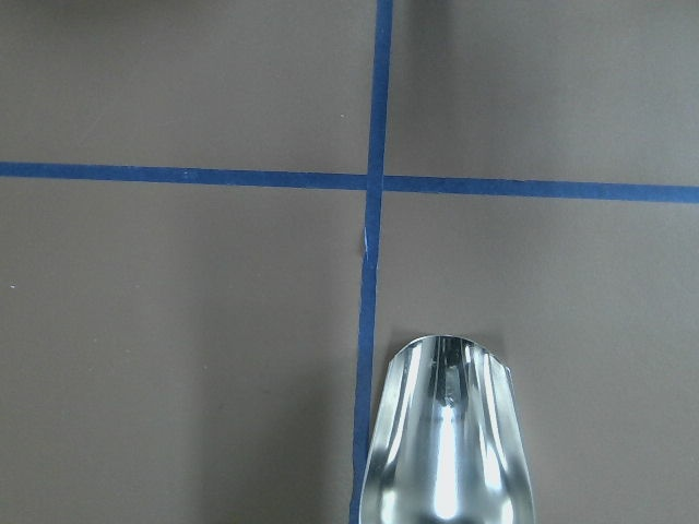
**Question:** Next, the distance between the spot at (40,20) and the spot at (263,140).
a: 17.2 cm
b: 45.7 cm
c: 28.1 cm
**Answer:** a: 17.2 cm

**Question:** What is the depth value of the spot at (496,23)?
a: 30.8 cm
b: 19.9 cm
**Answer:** a: 30.8 cm

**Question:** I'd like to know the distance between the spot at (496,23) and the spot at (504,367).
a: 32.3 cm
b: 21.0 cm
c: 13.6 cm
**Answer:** b: 21.0 cm

